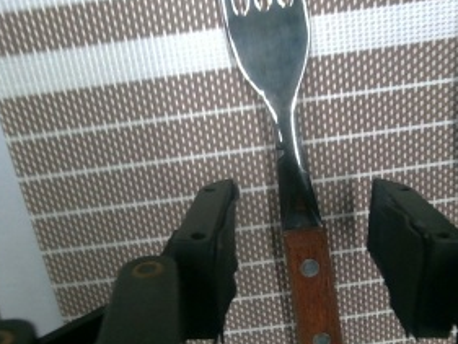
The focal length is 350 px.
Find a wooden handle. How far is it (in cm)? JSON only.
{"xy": [313, 297], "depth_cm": 10.8}
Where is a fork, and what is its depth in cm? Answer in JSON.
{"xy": [268, 26], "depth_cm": 9.9}
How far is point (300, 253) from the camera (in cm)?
10.8
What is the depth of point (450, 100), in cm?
10.8
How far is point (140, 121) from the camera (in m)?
0.107
